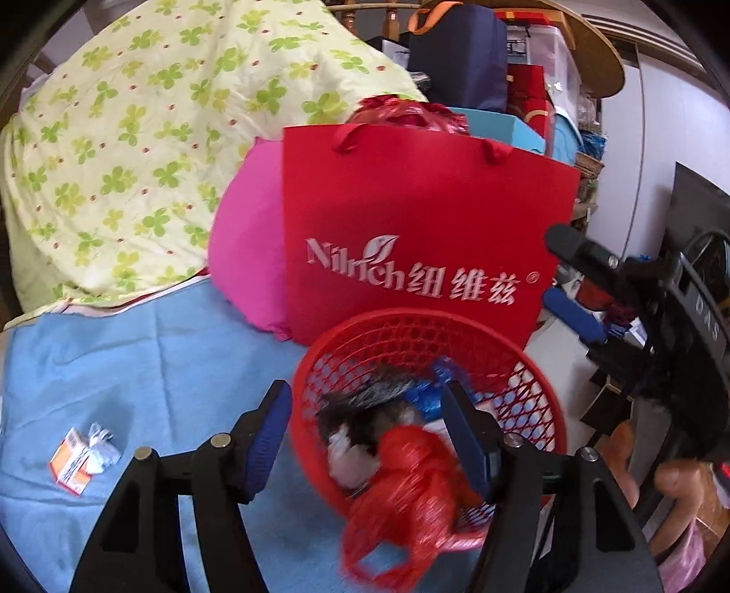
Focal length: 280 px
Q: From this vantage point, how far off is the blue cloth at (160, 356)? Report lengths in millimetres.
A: 386 millimetres
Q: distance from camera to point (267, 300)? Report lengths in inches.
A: 17.1 inches
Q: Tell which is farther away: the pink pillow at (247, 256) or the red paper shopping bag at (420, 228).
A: The pink pillow
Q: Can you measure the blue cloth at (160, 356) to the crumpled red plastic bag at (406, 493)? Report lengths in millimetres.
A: 458 millimetres
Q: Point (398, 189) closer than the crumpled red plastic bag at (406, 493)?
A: No
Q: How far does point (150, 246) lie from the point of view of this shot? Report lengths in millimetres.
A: 637 millimetres
